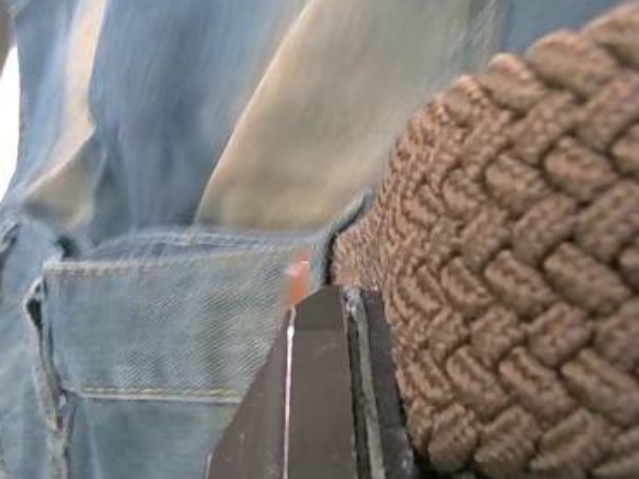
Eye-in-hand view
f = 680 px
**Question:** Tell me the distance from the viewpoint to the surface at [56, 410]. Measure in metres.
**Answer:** ~0.263 metres

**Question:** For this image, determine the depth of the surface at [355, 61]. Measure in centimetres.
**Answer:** ~16.9 centimetres

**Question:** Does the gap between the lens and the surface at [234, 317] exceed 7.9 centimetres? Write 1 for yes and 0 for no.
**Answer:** 1

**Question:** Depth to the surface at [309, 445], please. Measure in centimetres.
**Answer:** ~6.2 centimetres

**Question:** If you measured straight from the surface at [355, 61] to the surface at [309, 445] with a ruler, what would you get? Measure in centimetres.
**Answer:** ~12.4 centimetres

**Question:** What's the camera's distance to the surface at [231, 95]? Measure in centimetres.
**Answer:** ~22.7 centimetres

